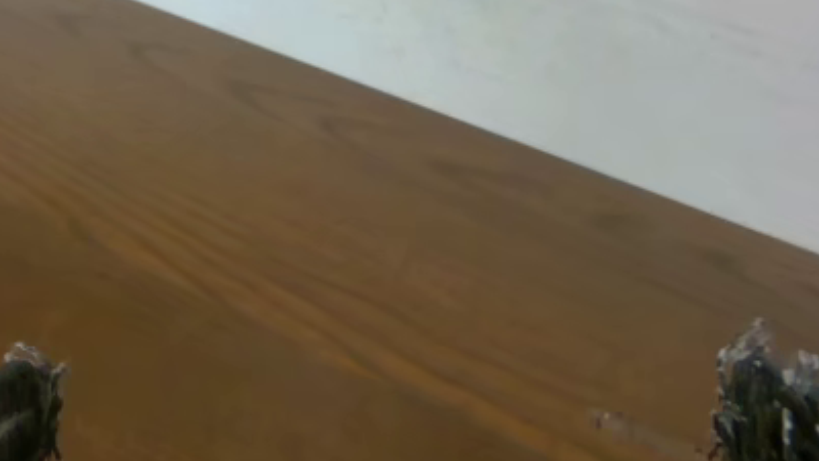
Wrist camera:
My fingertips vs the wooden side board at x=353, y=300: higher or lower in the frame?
In the frame, the fingertips appear lower than the wooden side board at x=353, y=300.
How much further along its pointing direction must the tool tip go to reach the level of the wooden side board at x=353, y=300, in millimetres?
248 millimetres from the fingertips.
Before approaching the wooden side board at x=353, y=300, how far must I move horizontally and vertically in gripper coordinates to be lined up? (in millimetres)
Move the gripper 15 millimetres left and 145 millimetres down.
